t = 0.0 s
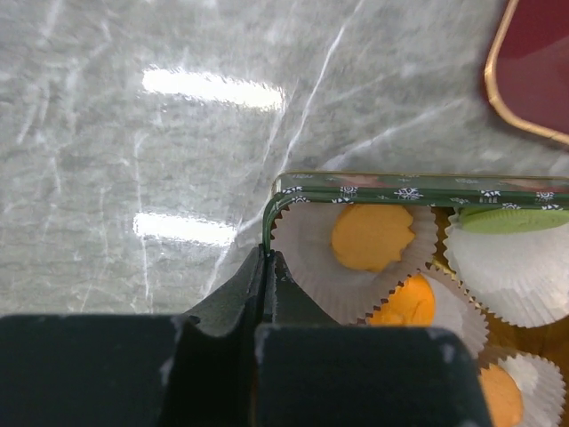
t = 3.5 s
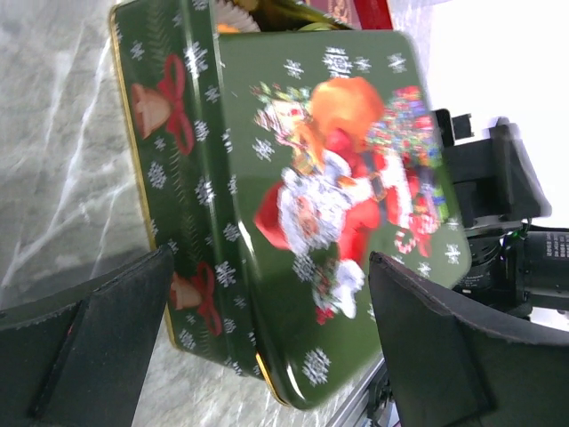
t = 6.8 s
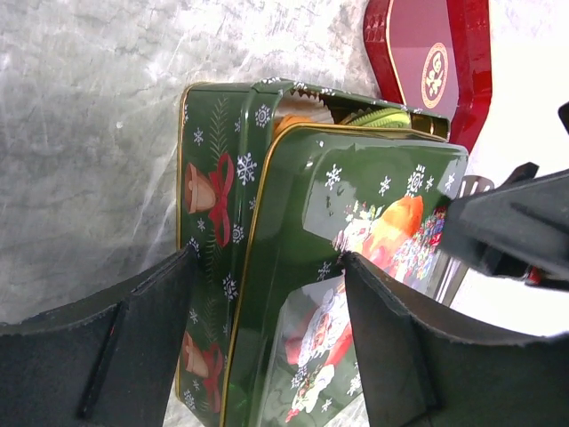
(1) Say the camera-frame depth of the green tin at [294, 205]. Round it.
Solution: about 11 cm
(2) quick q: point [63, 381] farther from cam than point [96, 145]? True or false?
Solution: false
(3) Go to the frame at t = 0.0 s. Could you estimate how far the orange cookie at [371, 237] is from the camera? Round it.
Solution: about 17 cm
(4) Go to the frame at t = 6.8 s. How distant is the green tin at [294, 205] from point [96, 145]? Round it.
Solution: about 8 cm
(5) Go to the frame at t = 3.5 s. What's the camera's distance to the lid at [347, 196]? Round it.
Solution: about 18 cm
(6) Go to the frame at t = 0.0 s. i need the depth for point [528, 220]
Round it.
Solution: about 15 cm
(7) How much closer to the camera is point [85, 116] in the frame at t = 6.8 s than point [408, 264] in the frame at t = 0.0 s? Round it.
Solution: 5 cm
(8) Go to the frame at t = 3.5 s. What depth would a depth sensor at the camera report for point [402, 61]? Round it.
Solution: about 23 cm
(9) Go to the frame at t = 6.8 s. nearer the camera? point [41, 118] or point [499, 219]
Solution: point [41, 118]
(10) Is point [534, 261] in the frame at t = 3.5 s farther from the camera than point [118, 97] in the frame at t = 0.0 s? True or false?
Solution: true
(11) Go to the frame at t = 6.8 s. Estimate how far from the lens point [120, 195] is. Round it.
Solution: about 14 cm
